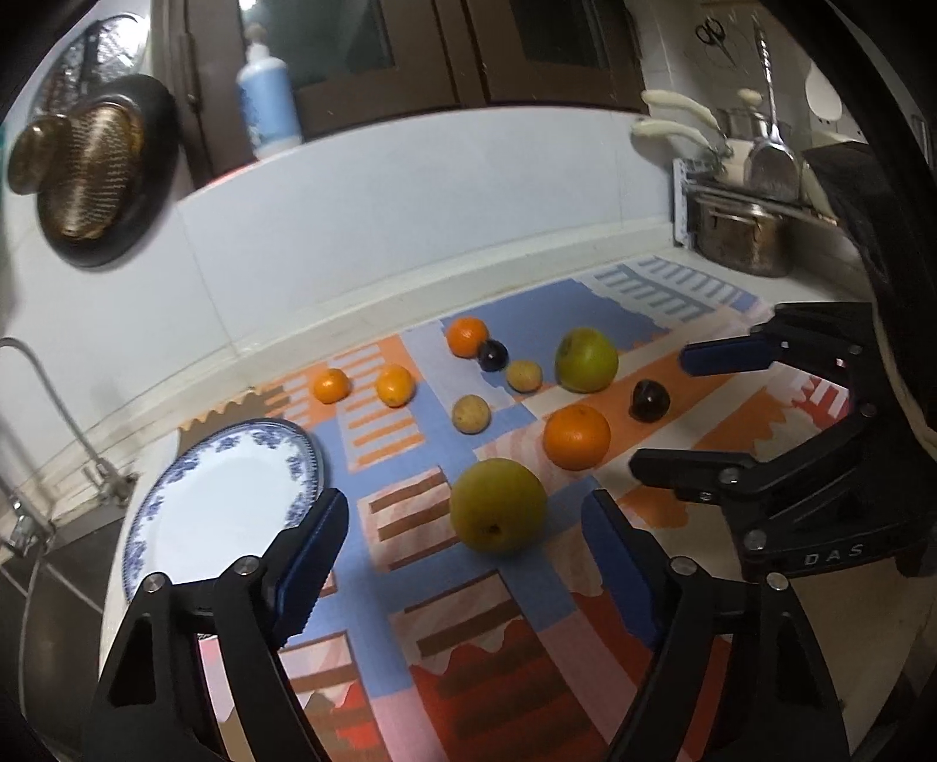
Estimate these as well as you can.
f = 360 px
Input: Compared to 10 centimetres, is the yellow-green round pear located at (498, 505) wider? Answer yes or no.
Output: no
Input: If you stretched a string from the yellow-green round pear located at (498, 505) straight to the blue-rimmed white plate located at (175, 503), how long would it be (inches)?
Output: approximately 11.5 inches
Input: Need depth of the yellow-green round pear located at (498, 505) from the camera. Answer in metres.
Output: approximately 0.157 metres
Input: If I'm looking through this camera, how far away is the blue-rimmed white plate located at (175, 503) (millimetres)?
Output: approximately 237 millimetres
